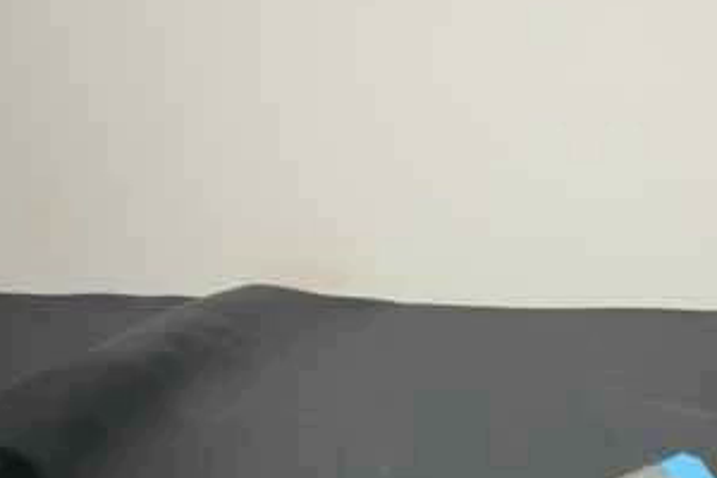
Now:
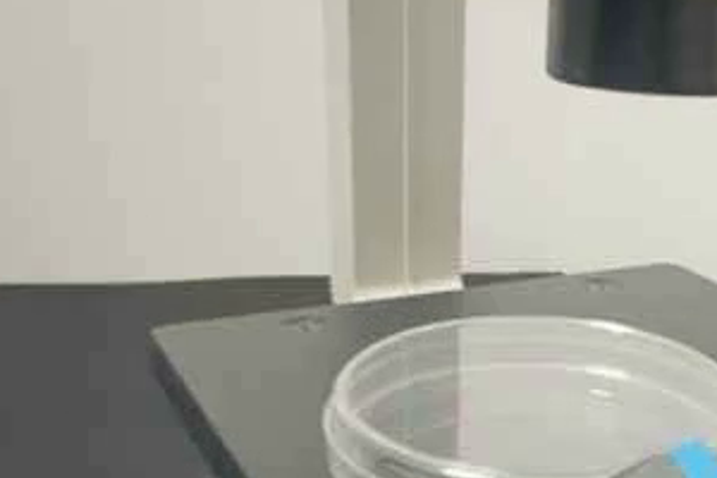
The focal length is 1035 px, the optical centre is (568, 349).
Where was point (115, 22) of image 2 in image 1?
[544, 85]
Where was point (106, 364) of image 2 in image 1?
[532, 380]
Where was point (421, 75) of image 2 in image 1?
out of view
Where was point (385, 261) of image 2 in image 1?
out of view
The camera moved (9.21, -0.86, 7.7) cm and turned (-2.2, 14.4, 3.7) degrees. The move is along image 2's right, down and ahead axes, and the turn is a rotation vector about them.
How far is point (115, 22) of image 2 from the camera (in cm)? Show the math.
Match in image 1: (544, 85)
Lens distortion: too large to triangulate
Depth by eye ≈ 89.0 cm
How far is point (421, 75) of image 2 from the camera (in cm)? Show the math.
Match in image 1: out of view, so can't triangulate
Depth by eye ≈ 32.6 cm
